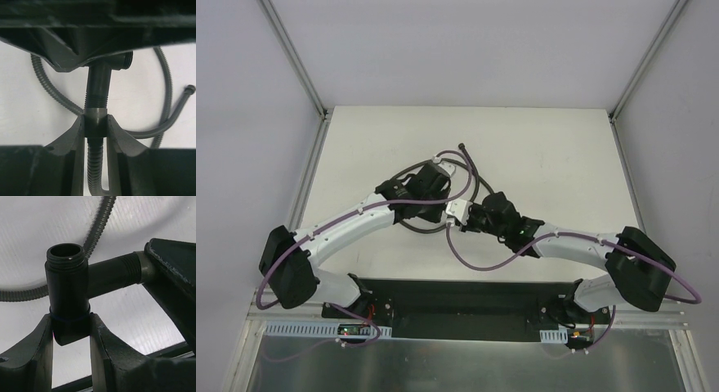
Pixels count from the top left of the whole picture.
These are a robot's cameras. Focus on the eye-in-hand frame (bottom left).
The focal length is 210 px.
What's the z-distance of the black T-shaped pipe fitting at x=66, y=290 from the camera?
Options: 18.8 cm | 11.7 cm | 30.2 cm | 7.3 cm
11.7 cm
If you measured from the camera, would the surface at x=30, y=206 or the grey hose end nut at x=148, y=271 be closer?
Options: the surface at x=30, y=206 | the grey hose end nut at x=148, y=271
the grey hose end nut at x=148, y=271
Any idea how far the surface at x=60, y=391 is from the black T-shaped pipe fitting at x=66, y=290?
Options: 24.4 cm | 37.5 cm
24.4 cm
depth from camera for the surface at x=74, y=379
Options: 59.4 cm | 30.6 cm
30.6 cm
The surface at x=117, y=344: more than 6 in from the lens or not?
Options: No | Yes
No
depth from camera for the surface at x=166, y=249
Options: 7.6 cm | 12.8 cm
12.8 cm
